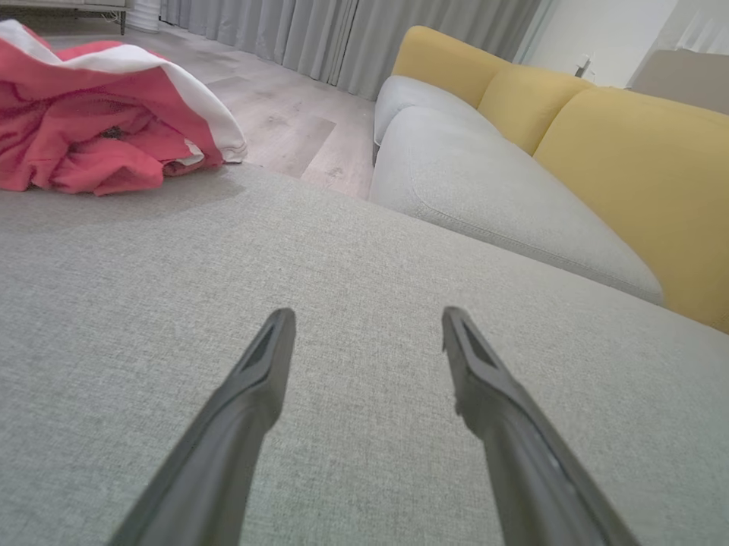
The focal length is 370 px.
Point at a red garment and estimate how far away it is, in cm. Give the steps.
Pixel: (14, 114)
Edge pixels: (60, 190), (66, 49)
Size in pixels = √((66 − 60)² + (190 − 49)²) = 141 px
Actual size ≈ 9.0 cm
Distance = focal length × actual size ÷ size in pixels = 370 × 9.0 ÷ 141 = 23.6 cm
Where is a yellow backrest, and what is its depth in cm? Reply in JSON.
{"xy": [719, 192], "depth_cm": 72.1}
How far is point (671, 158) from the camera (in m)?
0.87
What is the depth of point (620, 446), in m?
0.23
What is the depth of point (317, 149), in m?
1.75
